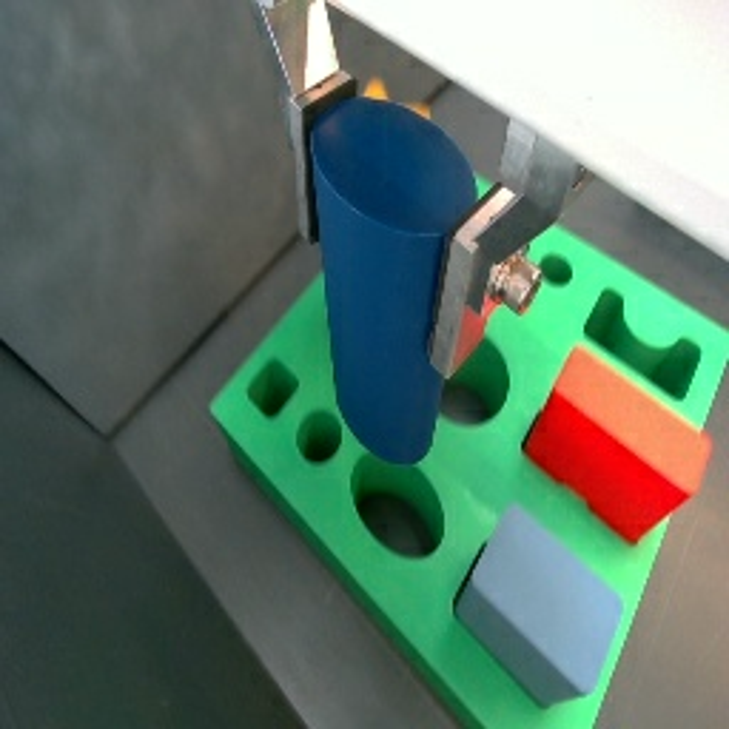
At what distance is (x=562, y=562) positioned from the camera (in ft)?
0.570

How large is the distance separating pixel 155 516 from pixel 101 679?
0.135 m

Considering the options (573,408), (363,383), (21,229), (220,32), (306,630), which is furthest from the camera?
(220,32)

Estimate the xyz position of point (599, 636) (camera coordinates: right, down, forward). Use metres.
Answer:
(0.089, 0.074, 0.162)

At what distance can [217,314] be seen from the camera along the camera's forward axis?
1.171 ft

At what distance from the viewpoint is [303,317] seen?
29.6 centimetres

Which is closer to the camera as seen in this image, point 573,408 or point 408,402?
point 408,402

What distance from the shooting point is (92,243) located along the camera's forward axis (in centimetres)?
30.9

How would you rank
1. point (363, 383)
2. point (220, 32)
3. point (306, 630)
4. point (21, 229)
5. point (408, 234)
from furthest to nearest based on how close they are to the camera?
point (220, 32) → point (21, 229) → point (306, 630) → point (363, 383) → point (408, 234)

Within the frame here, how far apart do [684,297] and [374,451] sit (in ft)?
0.968

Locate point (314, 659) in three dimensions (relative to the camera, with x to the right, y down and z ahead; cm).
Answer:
(-2.4, 12.6, 25.4)

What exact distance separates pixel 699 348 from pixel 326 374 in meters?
0.228

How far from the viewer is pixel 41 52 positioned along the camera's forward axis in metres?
0.288

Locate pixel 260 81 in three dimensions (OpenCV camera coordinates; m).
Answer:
(-0.079, -0.177, 0.366)

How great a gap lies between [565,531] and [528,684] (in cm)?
6.3

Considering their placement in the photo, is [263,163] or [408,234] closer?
[408,234]

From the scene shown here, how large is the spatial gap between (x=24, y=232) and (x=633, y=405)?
0.361 meters

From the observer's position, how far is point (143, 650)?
0.190 m

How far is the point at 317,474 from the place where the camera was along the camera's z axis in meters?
0.249

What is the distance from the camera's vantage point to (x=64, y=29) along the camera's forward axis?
0.963 ft

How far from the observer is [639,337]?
27.4 centimetres

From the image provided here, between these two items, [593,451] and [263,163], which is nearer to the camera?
[593,451]

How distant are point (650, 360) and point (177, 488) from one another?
1.034 feet
